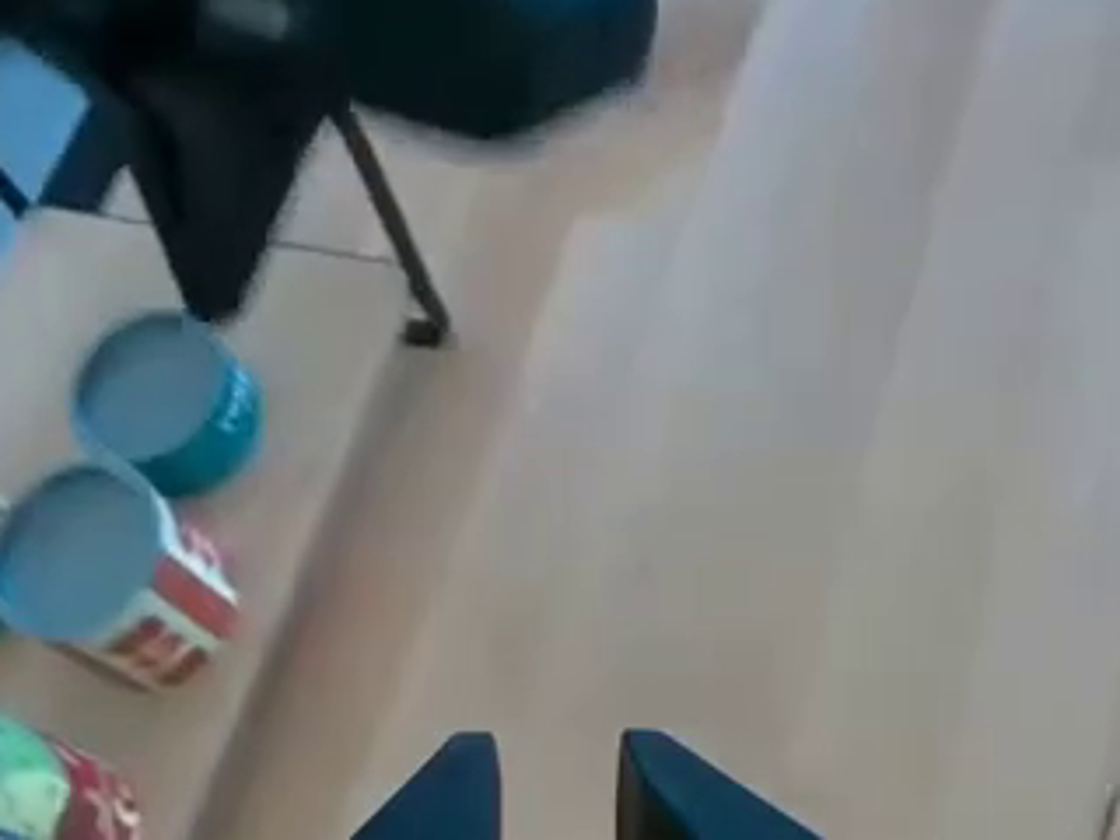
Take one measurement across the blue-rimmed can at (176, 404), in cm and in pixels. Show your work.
Actual size ≈ 7.2 cm
Edges: (92, 350), (251, 452)
Size in pixels = sqrt((251 - 92)^2 + (452 - 350)^2) = 189 px
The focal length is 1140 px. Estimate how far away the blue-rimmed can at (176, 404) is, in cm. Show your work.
Distance from the camera = focal length * actual size / size in pixels = 1140 * 7.2 / 189 = 43.4 cm
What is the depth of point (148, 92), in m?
0.247
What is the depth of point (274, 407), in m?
0.438
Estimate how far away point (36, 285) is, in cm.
49.6
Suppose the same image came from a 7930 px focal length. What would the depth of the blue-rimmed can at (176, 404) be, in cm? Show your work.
Distance from the camera = focal length * actual size / size in pixels = 7930 * 7.2 / 189 = 302.1 cm
